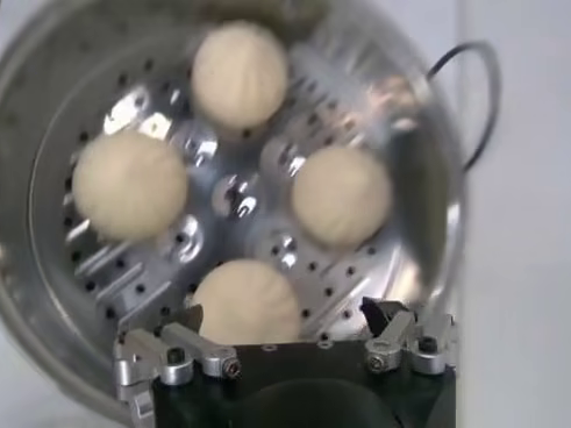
Say the depth of the spot at x=549, y=287. Answer in centimeters.
Answer:
53.2 centimetres.
What's the z-distance of the spot at x=1, y=86 from the camera? Answer in centimeters.
Answer:
20.4 centimetres.
The spot at x=549, y=287 and the spot at x=1, y=86: distance? Answer in centimeters.
Answer:
63.3 centimetres.
Could you estimate how far the spot at x=184, y=99 is from the camera? Answer in centimeters.
Answer:
29.8 centimetres.
